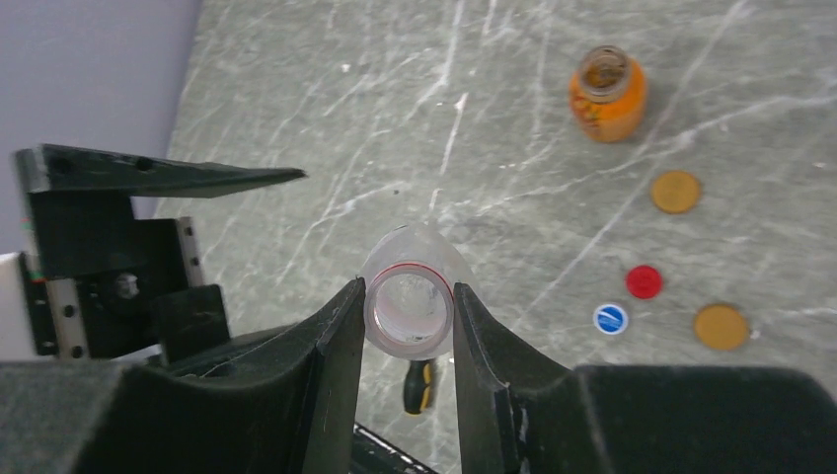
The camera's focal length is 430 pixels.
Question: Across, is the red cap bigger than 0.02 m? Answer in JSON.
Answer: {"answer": true}

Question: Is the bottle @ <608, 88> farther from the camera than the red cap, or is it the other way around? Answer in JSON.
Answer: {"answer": "red cap"}

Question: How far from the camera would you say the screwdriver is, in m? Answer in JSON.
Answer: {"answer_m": 0.487}

